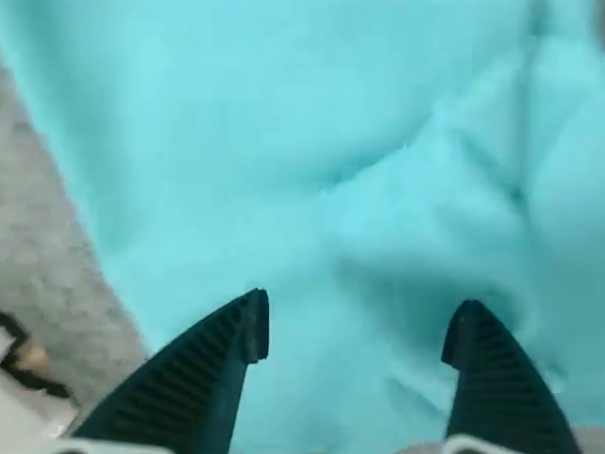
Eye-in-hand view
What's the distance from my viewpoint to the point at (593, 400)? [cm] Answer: approximately 17.7 cm
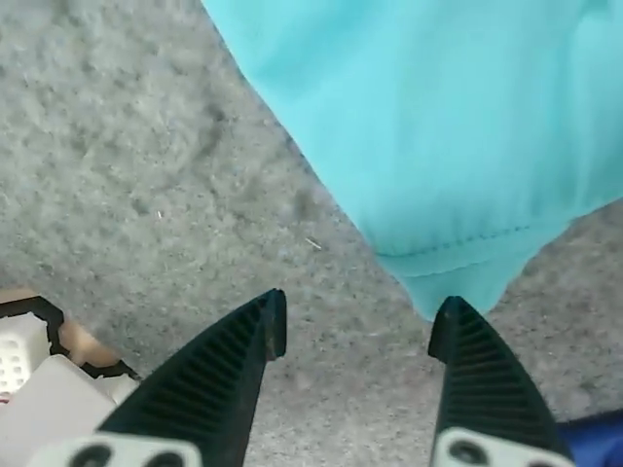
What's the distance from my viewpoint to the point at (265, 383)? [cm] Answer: approximately 22.5 cm
